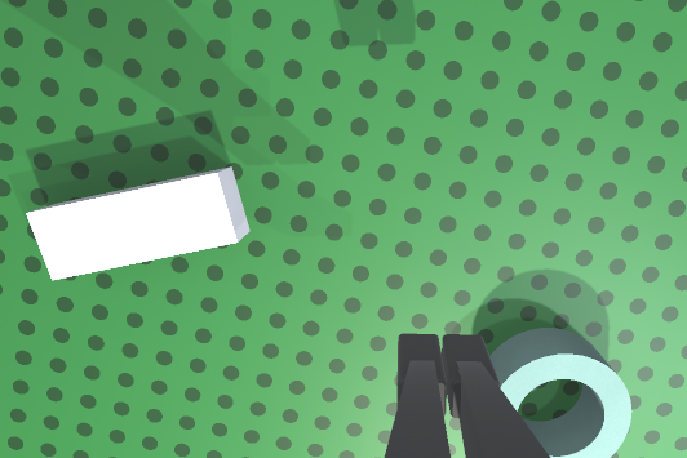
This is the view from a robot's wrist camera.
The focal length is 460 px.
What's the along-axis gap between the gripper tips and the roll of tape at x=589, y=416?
approximately 5.3 cm
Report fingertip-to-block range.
approximately 10.8 cm
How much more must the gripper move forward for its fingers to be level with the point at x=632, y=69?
approximately 5.6 cm
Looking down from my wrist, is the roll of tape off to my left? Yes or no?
no
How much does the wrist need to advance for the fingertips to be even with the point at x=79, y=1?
approximately 4.9 cm
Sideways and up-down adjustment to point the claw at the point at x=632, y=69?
6.9 cm to the right, 7.6 cm up
